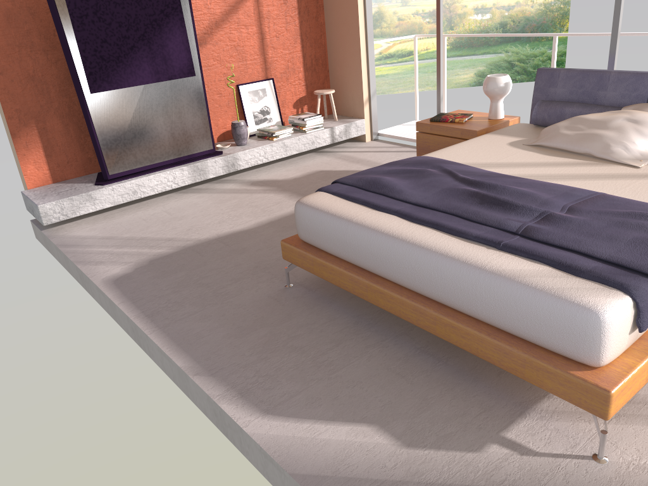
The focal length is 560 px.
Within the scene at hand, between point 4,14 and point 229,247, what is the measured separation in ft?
8.78

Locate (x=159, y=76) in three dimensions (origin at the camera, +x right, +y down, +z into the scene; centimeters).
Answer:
(-146, -147, 495)

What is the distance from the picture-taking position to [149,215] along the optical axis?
485 centimetres

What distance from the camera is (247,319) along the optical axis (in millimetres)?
3124

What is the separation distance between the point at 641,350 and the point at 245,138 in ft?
14.4

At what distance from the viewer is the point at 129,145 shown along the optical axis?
492cm

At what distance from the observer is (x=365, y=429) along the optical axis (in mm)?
2260

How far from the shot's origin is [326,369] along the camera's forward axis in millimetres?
2643

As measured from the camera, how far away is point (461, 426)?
2.22m

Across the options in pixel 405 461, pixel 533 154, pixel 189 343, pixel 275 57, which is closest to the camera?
pixel 405 461

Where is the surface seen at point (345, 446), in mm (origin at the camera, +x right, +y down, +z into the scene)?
(82, 792, 2183)

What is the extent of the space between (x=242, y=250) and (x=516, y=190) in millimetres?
1951

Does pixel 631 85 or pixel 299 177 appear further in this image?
pixel 299 177

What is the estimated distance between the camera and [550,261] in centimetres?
219

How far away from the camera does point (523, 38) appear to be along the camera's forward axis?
72.0 feet

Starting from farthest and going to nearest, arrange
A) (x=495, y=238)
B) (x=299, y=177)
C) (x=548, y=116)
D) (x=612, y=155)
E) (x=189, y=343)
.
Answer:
(x=299, y=177) > (x=548, y=116) > (x=612, y=155) > (x=189, y=343) > (x=495, y=238)

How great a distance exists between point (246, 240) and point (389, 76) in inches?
782

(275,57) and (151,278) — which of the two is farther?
(275,57)

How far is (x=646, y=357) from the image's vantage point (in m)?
2.04

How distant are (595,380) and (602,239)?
24.8 inches

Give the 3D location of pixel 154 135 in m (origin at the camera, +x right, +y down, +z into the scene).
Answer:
(-1.52, -0.97, 5.03)

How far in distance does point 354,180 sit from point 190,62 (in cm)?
261

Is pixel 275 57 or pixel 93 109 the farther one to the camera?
pixel 275 57
